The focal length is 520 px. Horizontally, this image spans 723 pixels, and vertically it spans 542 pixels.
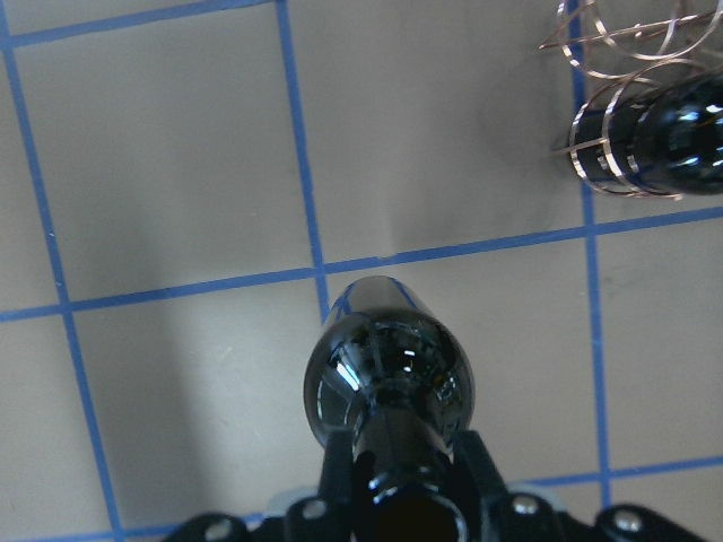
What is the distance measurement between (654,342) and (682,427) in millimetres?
90

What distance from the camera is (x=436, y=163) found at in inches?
18.19

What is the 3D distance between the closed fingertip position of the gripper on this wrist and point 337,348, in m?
0.064

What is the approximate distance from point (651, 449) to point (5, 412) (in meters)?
0.628

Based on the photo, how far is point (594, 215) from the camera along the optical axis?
1.529 feet

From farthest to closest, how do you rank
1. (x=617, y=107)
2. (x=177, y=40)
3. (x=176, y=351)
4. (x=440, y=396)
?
(x=176, y=351) → (x=177, y=40) → (x=617, y=107) → (x=440, y=396)

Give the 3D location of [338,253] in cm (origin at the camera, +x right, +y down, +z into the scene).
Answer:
(-2.7, -1.3, 47.6)

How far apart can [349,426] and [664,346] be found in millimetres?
401

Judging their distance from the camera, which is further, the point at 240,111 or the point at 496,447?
the point at 496,447

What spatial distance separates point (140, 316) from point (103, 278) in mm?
49

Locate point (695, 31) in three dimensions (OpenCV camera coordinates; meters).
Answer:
(0.276, -0.201, 0.438)

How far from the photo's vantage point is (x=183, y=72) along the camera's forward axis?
1.493ft

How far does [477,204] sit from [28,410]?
473 mm

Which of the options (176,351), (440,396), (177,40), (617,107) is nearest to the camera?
(440,396)

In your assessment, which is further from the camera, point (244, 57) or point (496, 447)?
point (496, 447)

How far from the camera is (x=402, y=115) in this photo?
0.456m

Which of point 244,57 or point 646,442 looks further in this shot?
point 646,442

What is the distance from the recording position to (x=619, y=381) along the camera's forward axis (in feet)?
1.603

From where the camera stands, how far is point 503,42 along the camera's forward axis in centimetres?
44.5

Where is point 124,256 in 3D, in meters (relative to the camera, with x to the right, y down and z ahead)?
(-0.225, -0.010, 0.481)

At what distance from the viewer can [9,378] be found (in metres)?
0.502

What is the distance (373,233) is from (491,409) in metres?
0.202

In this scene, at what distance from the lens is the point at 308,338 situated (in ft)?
1.605

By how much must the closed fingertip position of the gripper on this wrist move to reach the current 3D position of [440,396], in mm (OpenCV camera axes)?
(16, -11, 37)

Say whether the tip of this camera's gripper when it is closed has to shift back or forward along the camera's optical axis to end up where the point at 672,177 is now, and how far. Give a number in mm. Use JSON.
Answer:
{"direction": "forward", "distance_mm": 146}

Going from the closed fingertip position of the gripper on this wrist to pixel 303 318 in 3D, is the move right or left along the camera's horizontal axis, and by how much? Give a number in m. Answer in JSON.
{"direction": "left", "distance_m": 0.071}

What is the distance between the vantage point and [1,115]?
0.464 meters
